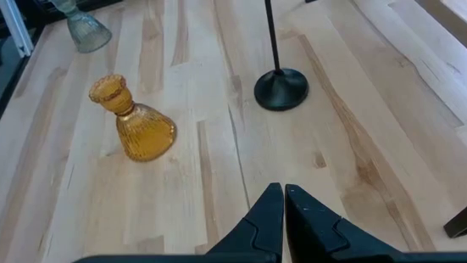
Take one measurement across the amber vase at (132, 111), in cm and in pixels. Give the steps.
Real size: about 9.9 cm
Opposite edges: (109, 75), (160, 154)
Size in pixels = sqrt((160 - 109)^2 + (154 - 75)^2) = 94 px
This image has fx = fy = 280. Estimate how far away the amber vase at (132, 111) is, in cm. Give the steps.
Depth = focal length * real size / size in pixels = 280 * 9.9 / 94 = 29.5 cm
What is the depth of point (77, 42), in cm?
49.5
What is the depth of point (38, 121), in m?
0.412
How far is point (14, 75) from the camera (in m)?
0.499
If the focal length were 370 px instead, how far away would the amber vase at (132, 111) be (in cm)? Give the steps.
Depth = focal length * real size / size in pixels = 370 * 9.9 / 94 = 39.0 cm
